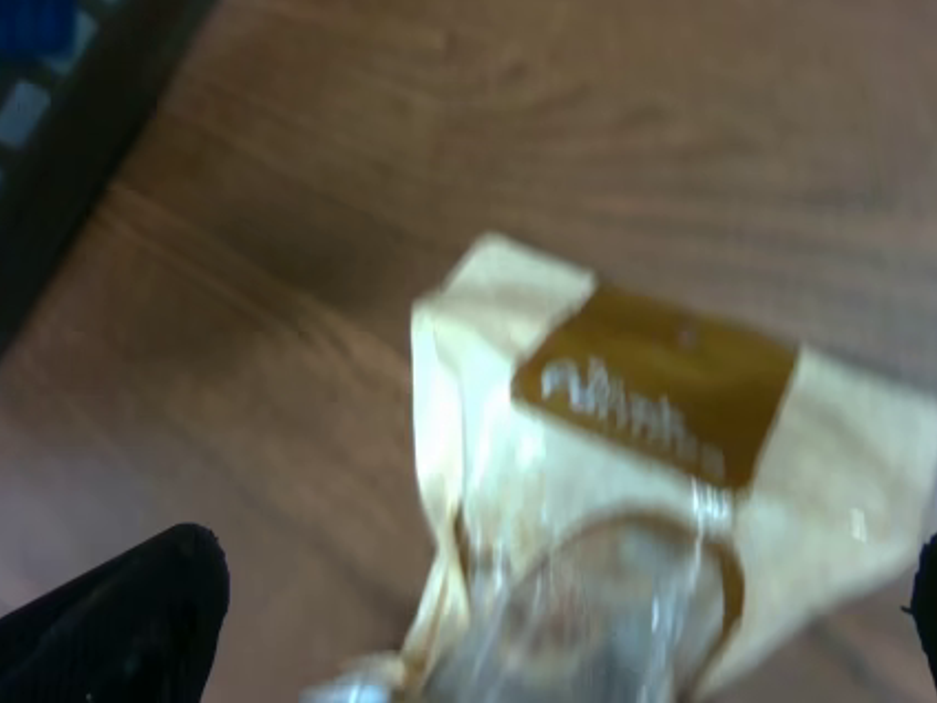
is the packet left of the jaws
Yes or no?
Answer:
no
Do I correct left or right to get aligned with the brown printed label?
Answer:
right
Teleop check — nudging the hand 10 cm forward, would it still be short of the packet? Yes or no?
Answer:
no
